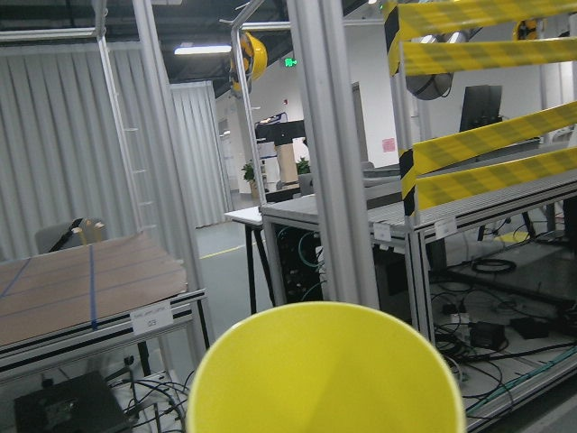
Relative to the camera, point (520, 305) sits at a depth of 2.14 m.
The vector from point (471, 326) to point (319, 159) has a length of 1.87 m.
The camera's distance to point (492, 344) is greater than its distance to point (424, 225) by 0.58 m.
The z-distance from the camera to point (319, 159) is 0.32 m.
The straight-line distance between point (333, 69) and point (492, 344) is 1.81 m.
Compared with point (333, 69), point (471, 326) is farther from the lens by 1.61 m.
